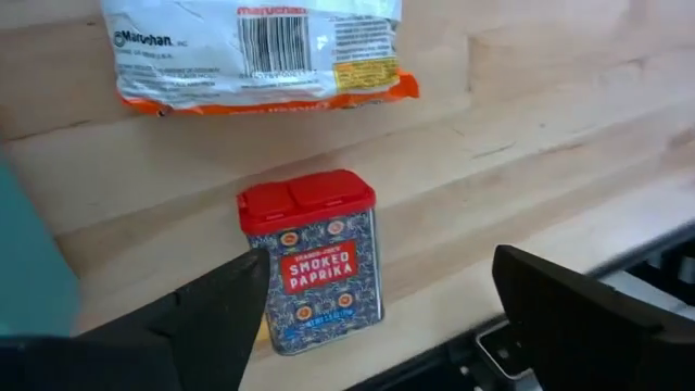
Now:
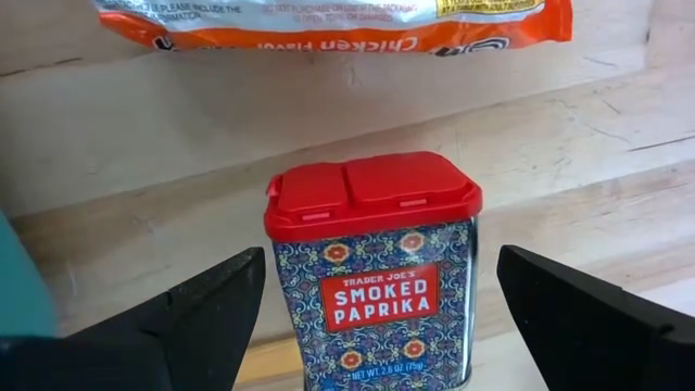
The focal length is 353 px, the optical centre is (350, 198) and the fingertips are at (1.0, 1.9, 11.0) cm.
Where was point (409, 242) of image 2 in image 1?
[334, 228]
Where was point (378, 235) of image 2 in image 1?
[314, 225]
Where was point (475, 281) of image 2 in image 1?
[377, 249]
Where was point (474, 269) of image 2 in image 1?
[376, 241]
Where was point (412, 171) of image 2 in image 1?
[331, 182]
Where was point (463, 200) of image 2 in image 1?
[364, 198]
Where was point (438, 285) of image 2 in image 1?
[355, 254]
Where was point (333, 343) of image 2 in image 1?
[291, 302]
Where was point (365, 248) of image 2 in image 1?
[307, 234]
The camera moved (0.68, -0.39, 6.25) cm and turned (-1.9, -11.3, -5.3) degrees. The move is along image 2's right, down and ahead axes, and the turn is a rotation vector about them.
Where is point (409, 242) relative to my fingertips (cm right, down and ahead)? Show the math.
In image 1: (334, 228)
Lens distortion: small
Without the rotation = (334, 228) rotated by (1.9, 11.3, 5.3) degrees = (402, 218)
Disparity in y = 218 - 242 = -24 px
Pixels from centre = 218 - 198 = 20 px
Depth = (focal length × move down - pixels from centre × move ahead) / disparity = (353 × (-0.39) - 20 × 6.25) / (-24) = (-137.67 - 125) / (-24) = -262.67 / (-24) = 10.9 cm
Right of the camera = (x - centre x) × depth / focal length = (409 - 350) × 10.9 / 353 = 1.8 cm
Down from the camera = (y - centre y) × depth / focal length = (242 - 198) × 10.9 / 353 = 1.4 cm
Offset = (right, down, depth) - fingertips = (1.8, 1.4, 10.9) - (1.0, 1.9, 11.0) = (0.8, -0.5, -0.1) cm
Between the fingers? yes
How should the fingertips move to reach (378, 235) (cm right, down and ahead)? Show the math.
In image 1: (314, 225)
Lens distortion: small
Without the rotation = (314, 225) rotated by (1.9, 11.3, 5.3) degrees = (382, 213)
Disparity in y = 213 - 235 = -22 px
Pixels from centre = 213 - 198 = 15 px
Depth = (focal length × move down - pixels from centre × move ahead) / disparity = (353 × (-0.39) - 15 × 6.25) / (-22) = (-137.67 - 93.75) / (-22) = -231.42 / (-22) = 10.5 cm
Right of the camera = (x - centre x) × depth / focal length = (378 - 350) × 10.5 / 353 = 0.8 cm
Down from the camera = (y - centre y) × depth / focal length = (235 - 198) × 10.5 / 353 = 1.1 cm
Offset = (right, down, depth) - fingertips = (0.8, 1.1, 10.5) - (1.0, 1.9, 11.0) = (-0.2, -0.8, -0.5) cm
Between the fingers? yes
